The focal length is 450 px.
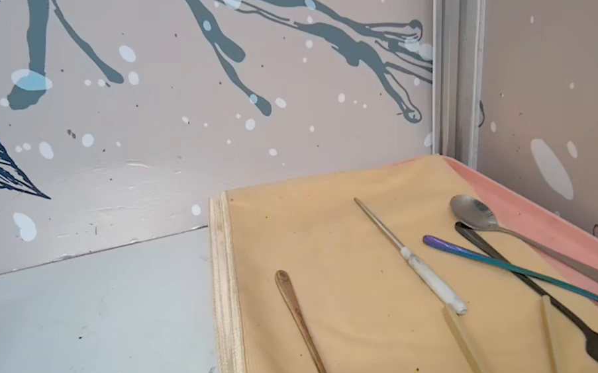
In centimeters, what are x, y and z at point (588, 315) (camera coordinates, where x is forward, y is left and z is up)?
(26.7, -19.1, -7.9)

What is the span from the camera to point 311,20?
0.53 metres

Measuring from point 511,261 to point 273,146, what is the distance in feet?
1.00

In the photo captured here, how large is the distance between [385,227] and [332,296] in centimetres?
10.5

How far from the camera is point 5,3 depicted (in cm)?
46.5

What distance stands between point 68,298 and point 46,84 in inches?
8.43

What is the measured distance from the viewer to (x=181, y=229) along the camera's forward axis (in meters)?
0.46

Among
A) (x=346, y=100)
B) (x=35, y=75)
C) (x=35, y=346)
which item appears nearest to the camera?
(x=35, y=346)

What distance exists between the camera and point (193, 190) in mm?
536

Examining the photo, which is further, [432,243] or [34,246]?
[34,246]

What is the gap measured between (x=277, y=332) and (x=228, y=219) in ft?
0.55

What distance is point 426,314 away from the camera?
0.30 meters

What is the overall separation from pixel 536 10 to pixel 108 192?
0.46 metres

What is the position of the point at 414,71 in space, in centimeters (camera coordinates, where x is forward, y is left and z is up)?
(56.3, -14.4, 12.9)

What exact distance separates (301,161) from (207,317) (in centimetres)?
26.2

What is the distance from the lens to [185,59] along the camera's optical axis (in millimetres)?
510

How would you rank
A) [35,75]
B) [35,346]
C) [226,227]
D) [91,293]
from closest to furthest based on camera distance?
1. [35,346]
2. [91,293]
3. [226,227]
4. [35,75]

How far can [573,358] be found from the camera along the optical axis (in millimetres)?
237

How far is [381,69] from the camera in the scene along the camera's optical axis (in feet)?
1.82

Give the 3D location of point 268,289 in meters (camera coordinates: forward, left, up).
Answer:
(0.337, 0.022, -0.074)

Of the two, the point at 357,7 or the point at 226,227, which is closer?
the point at 226,227

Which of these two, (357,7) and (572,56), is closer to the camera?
(572,56)

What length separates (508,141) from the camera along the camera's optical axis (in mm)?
464
